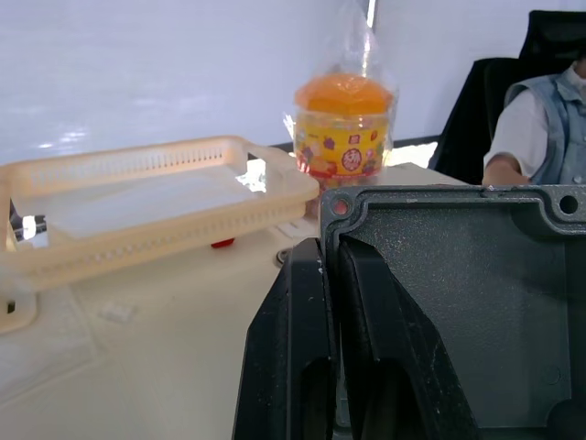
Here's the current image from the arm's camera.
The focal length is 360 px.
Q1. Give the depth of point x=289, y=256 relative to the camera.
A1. The depth is 8.2 centimeters.

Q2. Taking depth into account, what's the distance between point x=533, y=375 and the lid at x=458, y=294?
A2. Roughly 3.1 centimeters.

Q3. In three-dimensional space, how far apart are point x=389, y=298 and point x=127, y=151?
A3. My estimate is 52.8 centimeters.

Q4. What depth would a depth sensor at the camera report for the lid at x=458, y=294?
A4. Maybe 10.3 centimeters.

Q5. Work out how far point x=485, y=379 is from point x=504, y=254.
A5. My estimate is 3.6 centimeters.

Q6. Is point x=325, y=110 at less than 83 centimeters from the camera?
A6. yes

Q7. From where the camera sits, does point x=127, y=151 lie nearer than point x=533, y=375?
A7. no

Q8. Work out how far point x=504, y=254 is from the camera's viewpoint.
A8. Looks like 10.3 centimeters.

